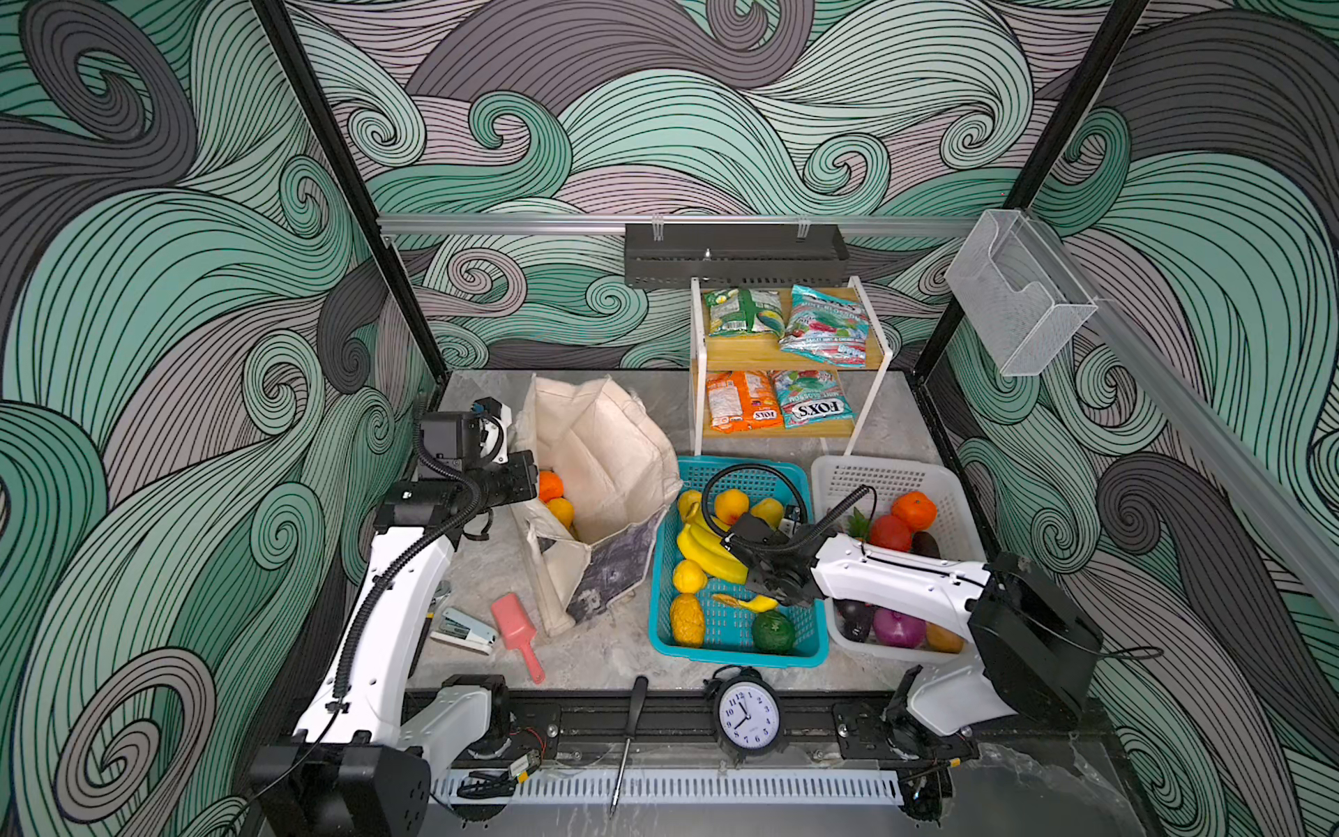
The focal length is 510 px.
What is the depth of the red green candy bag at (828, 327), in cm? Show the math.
Actual size ~ 11.7 cm
Opposite edges: (790, 319), (865, 335)
Apparent size = sqrt((865 - 790)**2 + (335 - 319)**2) = 77 px
Depth = focal length * actual size / apparent size = 510 * 11.7 / 77 = 77.5 cm
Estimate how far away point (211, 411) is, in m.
0.640
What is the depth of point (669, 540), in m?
0.887
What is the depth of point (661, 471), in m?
0.876
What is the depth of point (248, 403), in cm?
69.9
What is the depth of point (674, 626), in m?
0.816
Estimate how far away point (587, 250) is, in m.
1.023
